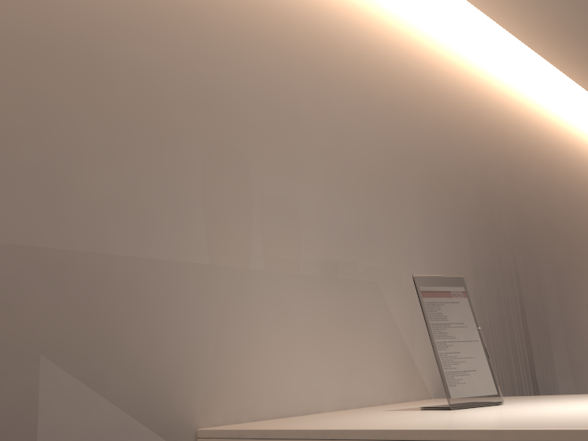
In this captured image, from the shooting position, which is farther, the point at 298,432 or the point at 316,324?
the point at 316,324

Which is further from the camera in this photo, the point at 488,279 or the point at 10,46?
the point at 488,279

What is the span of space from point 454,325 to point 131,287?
805 mm

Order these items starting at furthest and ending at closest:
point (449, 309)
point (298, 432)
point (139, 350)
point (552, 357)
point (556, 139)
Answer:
point (556, 139), point (552, 357), point (449, 309), point (139, 350), point (298, 432)

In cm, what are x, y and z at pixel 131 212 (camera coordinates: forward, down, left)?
(153, -2, 35)

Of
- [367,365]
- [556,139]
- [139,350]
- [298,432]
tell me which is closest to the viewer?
[298,432]

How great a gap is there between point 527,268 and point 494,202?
1.19 feet

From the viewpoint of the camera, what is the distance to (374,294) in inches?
84.8

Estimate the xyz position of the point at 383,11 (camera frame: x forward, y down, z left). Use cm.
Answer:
(253, -77, -33)

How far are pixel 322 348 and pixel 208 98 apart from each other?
74 cm

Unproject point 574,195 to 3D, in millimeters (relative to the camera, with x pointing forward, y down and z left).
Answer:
(3705, -133, -1511)

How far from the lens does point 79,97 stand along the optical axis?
1.49 m

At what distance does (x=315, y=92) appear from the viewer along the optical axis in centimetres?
212

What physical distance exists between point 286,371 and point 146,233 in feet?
1.76

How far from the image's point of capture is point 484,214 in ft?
9.31

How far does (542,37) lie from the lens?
3.08 m

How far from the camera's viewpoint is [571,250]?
3.51m

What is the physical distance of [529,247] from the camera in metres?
3.12

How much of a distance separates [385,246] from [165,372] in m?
0.95

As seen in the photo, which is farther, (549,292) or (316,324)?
(549,292)

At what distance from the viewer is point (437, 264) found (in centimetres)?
248

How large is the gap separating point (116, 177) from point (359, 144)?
950 mm

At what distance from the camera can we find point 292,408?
5.89ft
